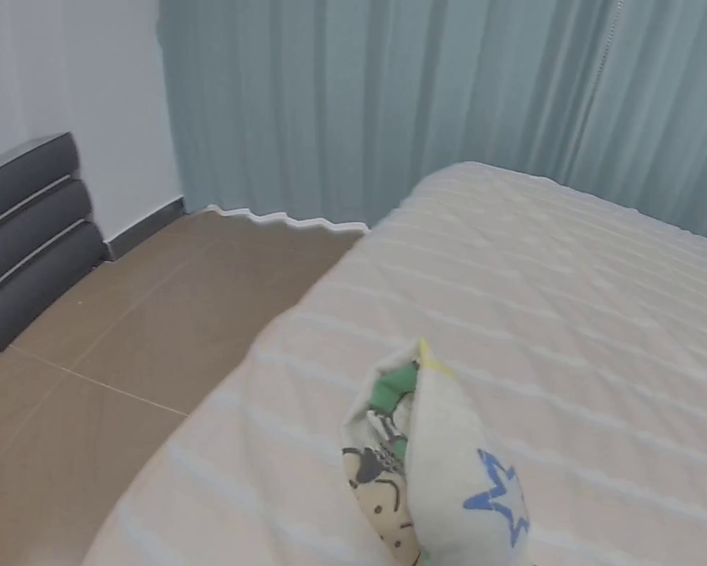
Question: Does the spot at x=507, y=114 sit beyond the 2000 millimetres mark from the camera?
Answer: Nope.

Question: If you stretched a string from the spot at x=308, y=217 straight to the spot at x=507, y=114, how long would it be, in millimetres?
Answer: 947 millimetres.

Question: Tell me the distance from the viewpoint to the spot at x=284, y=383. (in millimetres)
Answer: 385 millimetres.

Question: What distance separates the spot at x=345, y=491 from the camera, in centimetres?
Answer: 28 centimetres.

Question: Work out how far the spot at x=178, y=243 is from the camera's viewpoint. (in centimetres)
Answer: 173 centimetres.

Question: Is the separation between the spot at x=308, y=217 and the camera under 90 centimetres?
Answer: Nope.

